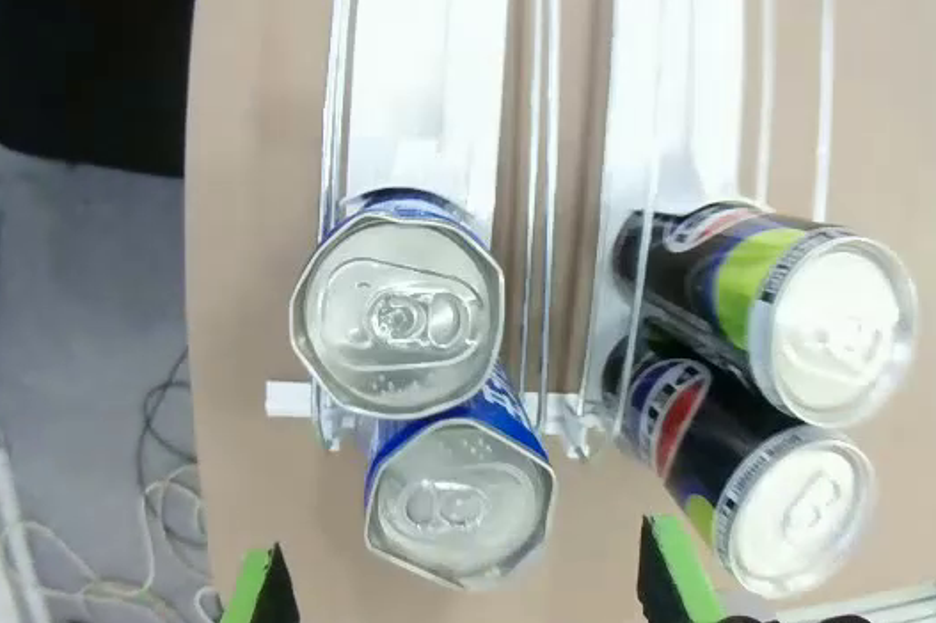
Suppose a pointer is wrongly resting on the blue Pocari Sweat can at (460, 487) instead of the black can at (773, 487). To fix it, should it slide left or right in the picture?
right

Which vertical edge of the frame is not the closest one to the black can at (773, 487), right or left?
left

